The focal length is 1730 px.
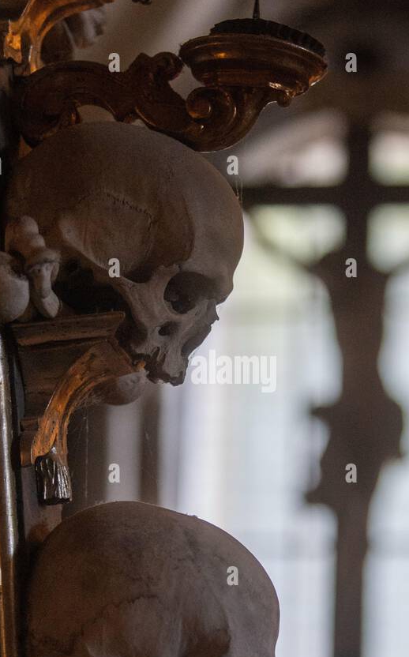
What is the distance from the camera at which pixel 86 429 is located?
58.3 inches

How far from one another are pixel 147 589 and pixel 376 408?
2960mm

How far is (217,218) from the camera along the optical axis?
1.20 m

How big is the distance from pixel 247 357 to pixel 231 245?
290 cm

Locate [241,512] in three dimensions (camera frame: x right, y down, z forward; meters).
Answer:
(0.08, 0.42, 3.94)

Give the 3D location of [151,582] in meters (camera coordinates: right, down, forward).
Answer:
(-0.03, 0.16, 1.12)

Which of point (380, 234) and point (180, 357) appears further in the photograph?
point (380, 234)

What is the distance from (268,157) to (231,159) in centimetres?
262

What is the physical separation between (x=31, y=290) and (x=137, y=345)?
0.27 feet

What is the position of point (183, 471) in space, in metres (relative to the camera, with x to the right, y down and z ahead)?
(-0.04, 0.30, 3.66)

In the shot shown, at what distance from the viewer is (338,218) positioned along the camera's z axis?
14.2 feet

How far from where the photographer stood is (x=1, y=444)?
1181mm

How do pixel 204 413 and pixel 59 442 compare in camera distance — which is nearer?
pixel 59 442

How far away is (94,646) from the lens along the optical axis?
110cm

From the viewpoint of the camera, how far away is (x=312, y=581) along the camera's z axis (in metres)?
4.04

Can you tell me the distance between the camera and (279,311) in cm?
425

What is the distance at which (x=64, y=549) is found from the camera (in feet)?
3.80

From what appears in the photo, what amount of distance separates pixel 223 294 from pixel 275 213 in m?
3.03

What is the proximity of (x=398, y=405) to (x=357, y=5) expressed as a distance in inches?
37.8

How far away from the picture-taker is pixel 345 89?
433cm

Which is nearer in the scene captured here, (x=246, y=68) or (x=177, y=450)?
(x=246, y=68)
